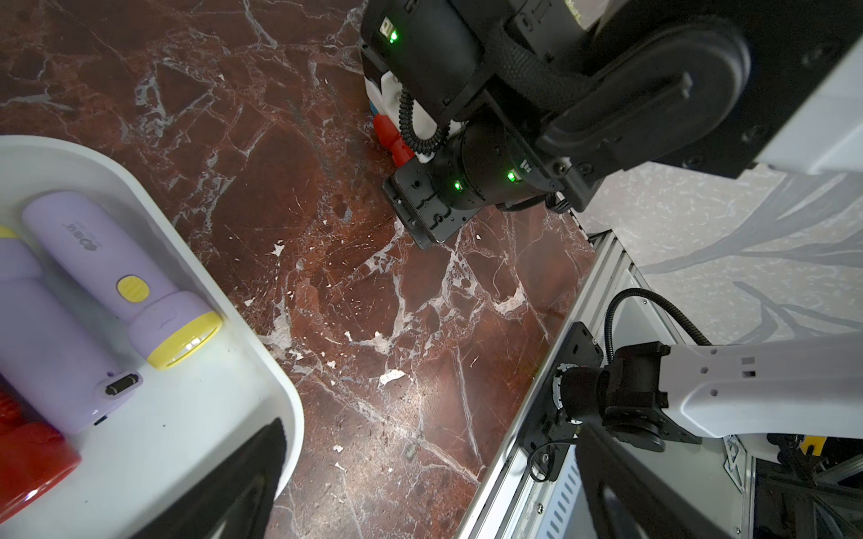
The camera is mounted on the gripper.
Input: How far away from the viewer does the lavender flashlight at (172, 322) sit?
Output: Roughly 196 mm.
Input: Looking at the image, how far left or right of the fingertips is the lavender flashlight at (172, 322)?
Output: Left by 167 mm.
